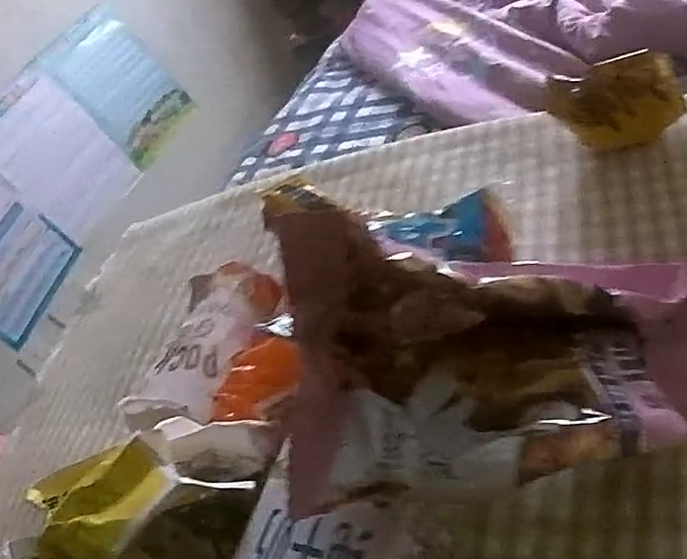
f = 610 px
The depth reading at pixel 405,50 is 4.1 feet.
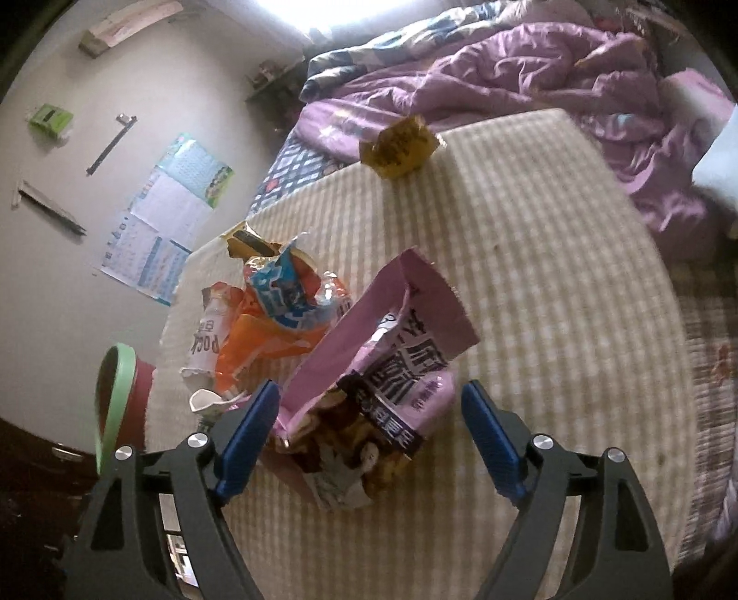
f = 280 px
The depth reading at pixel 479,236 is 0.5 feet.
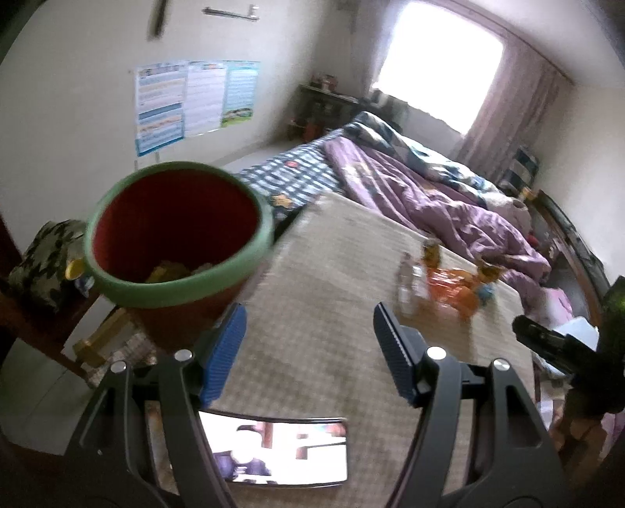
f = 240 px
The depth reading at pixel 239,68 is 4.7 feet.
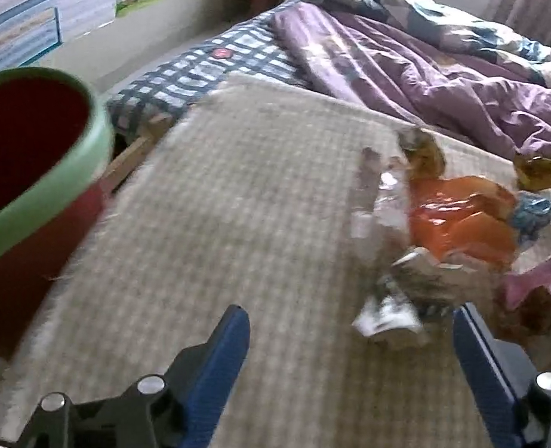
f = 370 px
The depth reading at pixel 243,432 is 0.6 feet.
